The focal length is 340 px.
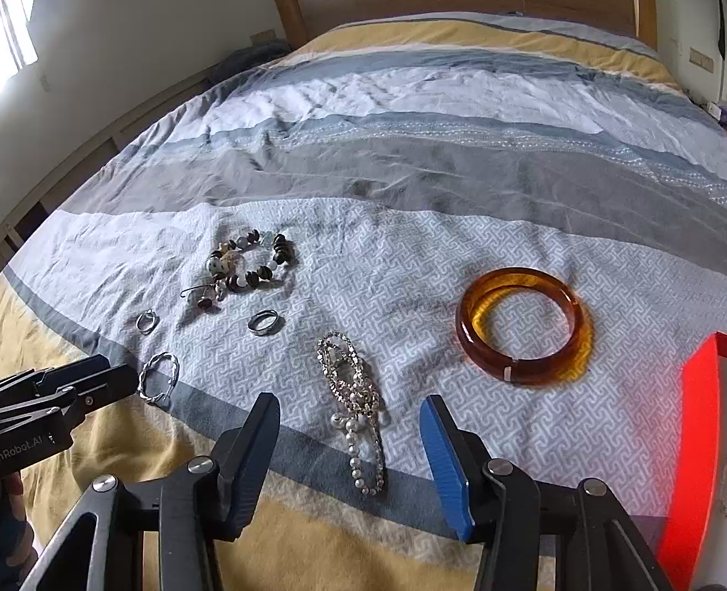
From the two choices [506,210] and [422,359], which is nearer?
[422,359]

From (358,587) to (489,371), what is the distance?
121mm

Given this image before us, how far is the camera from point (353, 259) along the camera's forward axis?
9.01 inches

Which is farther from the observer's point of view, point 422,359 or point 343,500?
point 422,359

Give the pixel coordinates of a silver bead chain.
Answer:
(357, 408)

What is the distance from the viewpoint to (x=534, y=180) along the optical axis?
0.859ft

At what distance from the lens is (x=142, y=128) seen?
4.022ft

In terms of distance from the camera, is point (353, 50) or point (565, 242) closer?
point (565, 242)

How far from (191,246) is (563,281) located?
30.3 centimetres

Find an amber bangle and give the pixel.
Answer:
(524, 324)

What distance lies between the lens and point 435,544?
110 millimetres

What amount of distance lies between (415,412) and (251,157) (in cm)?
39.3

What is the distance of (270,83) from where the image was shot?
870mm

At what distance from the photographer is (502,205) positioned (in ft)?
0.795

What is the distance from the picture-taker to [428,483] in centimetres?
13.0

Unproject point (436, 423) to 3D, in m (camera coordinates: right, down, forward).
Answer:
(0.024, 0.041, 0.101)

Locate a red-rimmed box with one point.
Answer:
(695,434)

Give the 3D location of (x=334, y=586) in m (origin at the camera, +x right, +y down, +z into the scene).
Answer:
(-0.011, 0.122, 0.102)

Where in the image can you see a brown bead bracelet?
[248, 266]

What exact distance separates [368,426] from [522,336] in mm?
96

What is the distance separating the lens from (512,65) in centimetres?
62.4
